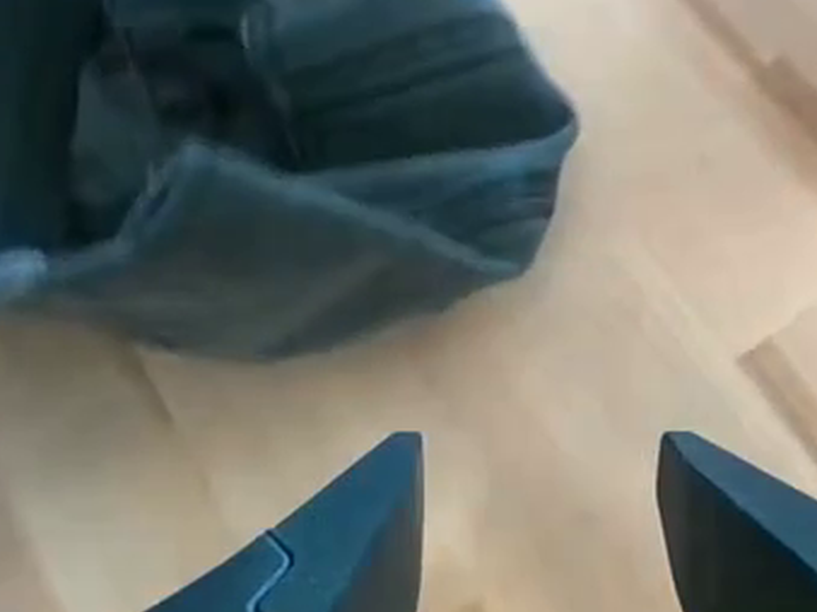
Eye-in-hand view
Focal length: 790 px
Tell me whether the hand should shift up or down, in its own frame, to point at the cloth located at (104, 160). up
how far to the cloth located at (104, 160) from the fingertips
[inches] 6.7
